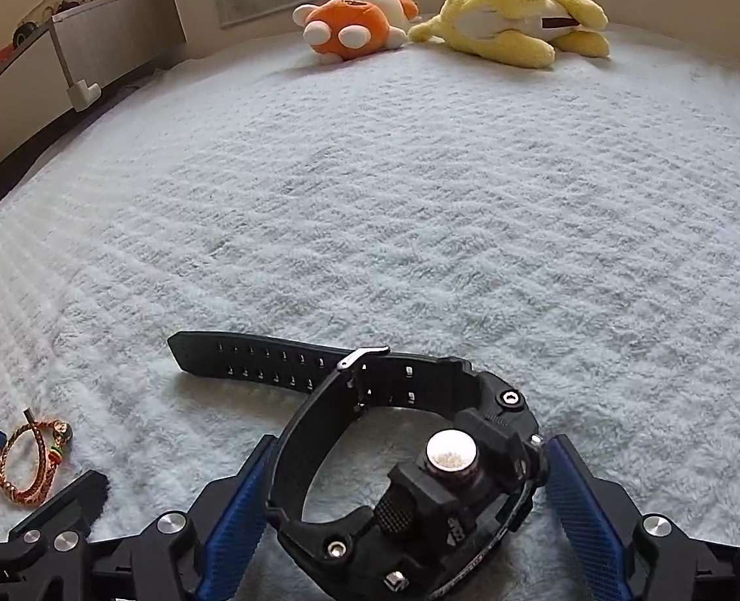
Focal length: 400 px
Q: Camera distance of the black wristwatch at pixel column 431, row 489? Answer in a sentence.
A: I'd say 6.0 centimetres.
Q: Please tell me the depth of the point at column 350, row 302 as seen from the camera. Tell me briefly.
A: 15.5 centimetres, roughly.
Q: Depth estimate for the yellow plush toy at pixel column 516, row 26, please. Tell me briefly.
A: About 35.1 centimetres.
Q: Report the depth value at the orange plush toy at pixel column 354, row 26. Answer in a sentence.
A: Its depth is about 40.8 centimetres.
